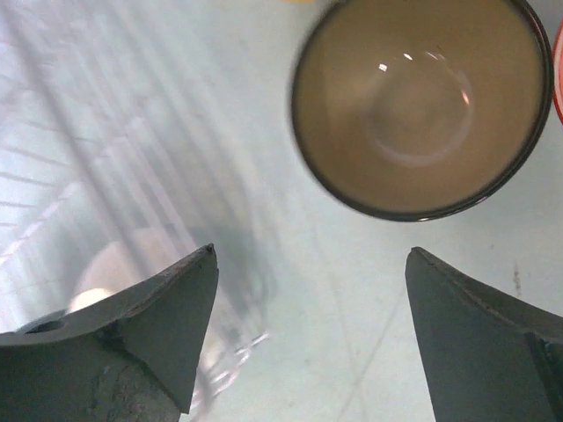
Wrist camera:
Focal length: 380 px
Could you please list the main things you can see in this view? Brown bowl, white wire rack, gripper fingers, pale surface
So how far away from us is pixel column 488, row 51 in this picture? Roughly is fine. 0.17 metres
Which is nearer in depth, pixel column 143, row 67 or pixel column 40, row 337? Pixel column 40, row 337
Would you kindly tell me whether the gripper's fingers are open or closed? Open
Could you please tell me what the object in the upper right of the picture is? It is a round brown bowl with a dark rim.
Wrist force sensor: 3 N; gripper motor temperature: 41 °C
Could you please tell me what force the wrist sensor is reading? The wrist force sensor is reading 3 N.
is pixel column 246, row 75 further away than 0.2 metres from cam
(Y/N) Y
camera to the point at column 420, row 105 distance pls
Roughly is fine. 0.22 metres
